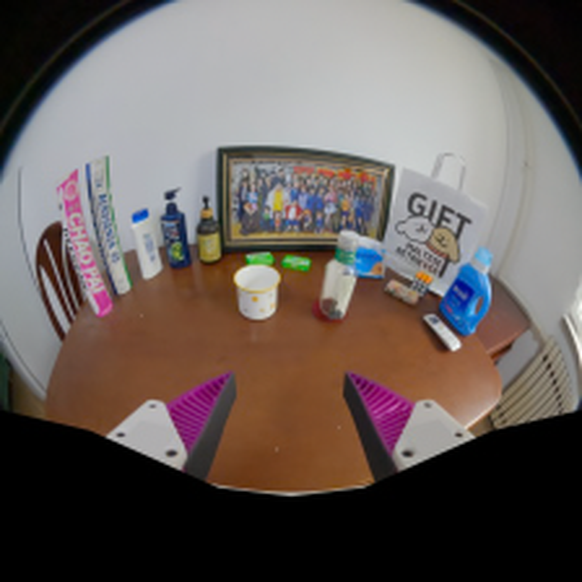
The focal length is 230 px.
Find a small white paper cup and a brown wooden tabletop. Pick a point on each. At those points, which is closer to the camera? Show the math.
Small white paper cup: pixel (255, 292), depth ≈ 43.8 cm
Brown wooden tabletop: pixel (274, 378), depth ≈ 38.5 cm
Compare the depths: 38.5 < 43.8
Answer: brown wooden tabletop
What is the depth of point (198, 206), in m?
0.69
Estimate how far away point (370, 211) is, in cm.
75.4
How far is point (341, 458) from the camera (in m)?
0.27
